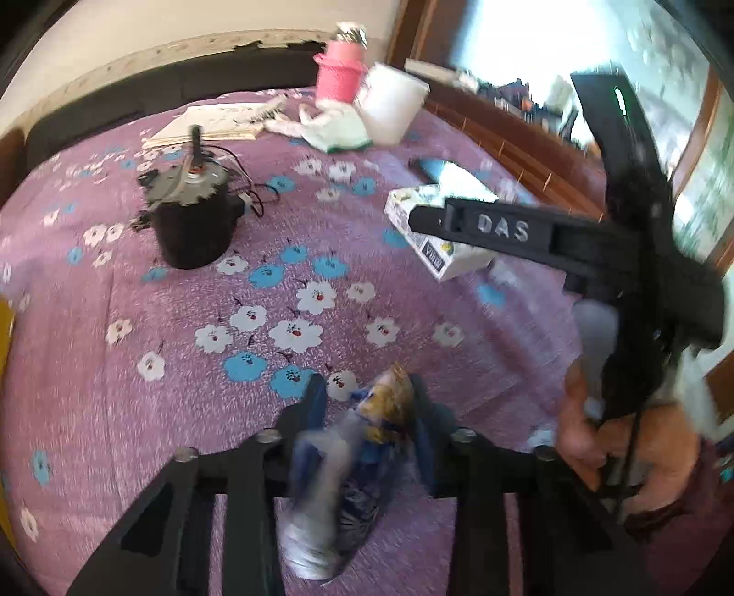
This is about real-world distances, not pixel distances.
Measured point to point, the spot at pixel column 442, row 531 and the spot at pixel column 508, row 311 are 15.8 cm apart.
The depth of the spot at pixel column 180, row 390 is 11.4 cm.
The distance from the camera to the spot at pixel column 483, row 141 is 81.7 cm.
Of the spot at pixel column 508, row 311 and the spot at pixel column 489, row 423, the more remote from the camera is the spot at pixel column 508, row 311.
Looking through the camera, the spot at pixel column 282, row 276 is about 17.2 cm away.
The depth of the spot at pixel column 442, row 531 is 9.8 cm.
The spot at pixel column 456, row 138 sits 35.3 cm from the camera.
